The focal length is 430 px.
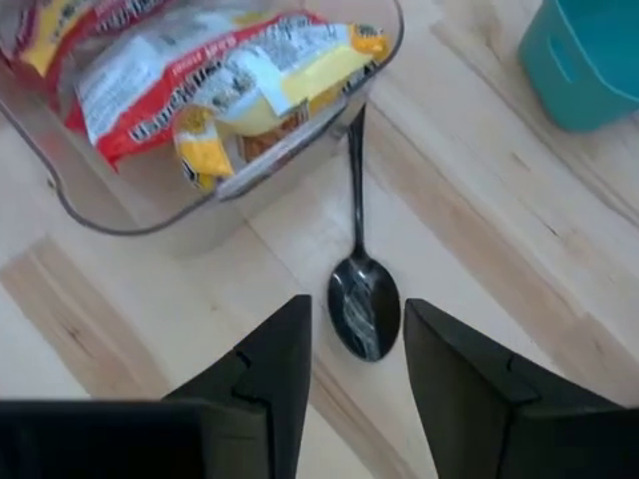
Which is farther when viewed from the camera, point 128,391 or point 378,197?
point 378,197

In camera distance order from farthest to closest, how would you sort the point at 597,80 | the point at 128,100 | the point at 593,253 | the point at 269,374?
the point at 593,253 → the point at 597,80 → the point at 128,100 → the point at 269,374

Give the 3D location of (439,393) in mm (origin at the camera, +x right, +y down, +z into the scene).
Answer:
(22, 29, 80)

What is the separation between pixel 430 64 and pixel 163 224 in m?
0.220

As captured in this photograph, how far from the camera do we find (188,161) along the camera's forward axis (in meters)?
0.171

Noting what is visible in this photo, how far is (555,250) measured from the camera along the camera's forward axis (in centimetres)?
29.5

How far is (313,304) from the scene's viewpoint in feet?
0.884

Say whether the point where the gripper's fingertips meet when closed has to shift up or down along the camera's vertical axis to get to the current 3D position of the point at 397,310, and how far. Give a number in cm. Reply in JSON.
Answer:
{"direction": "down", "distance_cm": 2.3}

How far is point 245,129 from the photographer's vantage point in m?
0.174

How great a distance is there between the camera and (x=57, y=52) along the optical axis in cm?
20.6

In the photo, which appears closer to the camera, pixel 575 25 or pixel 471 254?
pixel 471 254

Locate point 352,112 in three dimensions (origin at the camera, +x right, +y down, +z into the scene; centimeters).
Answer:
(1.7, -6.7, 22.8)

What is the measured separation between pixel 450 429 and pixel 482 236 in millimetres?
235

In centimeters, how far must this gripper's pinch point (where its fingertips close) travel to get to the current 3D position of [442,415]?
3.5

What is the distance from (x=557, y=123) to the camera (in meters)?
0.314

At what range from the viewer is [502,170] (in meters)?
0.304

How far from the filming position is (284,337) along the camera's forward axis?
0.261ft

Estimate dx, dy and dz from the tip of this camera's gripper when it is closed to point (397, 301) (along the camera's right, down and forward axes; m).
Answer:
(0.036, 0.018, 0.151)

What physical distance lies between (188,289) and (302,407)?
0.622ft

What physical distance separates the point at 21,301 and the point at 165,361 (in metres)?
0.092

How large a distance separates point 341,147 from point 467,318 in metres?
0.141

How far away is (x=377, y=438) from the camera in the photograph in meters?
0.255

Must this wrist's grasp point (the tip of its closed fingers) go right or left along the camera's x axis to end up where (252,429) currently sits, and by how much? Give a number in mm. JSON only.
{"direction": "left", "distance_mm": 18}

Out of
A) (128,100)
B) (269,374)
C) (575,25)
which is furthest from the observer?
(575,25)

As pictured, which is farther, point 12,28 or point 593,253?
point 593,253

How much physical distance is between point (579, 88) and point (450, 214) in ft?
0.376

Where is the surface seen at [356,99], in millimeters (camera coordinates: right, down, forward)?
(17, -67, 206)
